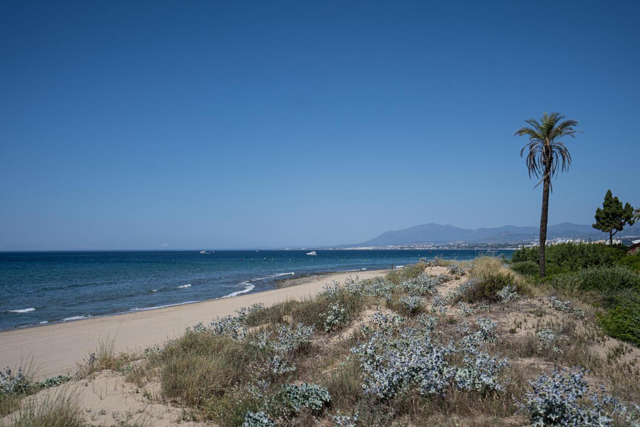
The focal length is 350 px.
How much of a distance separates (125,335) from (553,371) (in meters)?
14.3

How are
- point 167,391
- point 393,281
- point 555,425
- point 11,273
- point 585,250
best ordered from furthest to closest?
point 11,273
point 585,250
point 393,281
point 167,391
point 555,425

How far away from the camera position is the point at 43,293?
2678 cm

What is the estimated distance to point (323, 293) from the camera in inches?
473

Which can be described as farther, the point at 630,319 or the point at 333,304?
the point at 333,304

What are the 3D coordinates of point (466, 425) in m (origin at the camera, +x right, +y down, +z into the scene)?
(1.57, 2.27, 3.78)

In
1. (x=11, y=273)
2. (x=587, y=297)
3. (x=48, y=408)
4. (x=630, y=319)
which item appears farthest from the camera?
(x=11, y=273)

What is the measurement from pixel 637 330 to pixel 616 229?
4338 centimetres

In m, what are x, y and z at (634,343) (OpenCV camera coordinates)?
(5.59, 2.30, 6.27)

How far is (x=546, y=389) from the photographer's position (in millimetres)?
3609

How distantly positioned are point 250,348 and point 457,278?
37.8 feet

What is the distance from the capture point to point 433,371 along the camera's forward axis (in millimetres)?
4508

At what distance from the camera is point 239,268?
57688 millimetres

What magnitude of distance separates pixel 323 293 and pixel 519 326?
6.28 m

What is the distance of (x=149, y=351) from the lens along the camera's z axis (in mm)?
7930

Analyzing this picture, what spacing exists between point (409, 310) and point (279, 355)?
4305 millimetres

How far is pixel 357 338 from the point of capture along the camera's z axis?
7.46 meters

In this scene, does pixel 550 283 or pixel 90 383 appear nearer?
pixel 90 383

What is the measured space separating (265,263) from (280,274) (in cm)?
3086

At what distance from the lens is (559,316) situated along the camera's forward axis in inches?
317

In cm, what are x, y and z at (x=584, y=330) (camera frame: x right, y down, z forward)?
(529, 234, 705)

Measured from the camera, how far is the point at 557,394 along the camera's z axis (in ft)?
11.6

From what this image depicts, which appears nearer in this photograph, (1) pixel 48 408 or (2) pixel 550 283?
(1) pixel 48 408
